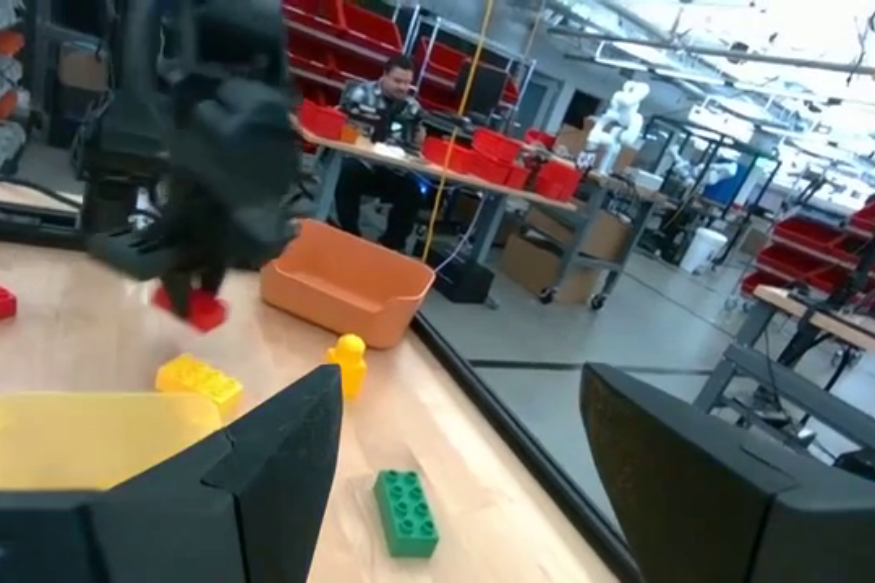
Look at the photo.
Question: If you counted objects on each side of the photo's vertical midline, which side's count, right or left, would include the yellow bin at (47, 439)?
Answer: left

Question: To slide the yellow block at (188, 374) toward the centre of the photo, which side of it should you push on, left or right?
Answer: left

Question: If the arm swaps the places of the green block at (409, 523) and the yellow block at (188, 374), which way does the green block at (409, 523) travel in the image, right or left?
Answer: left

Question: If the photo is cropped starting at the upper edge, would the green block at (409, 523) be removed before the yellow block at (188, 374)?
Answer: no

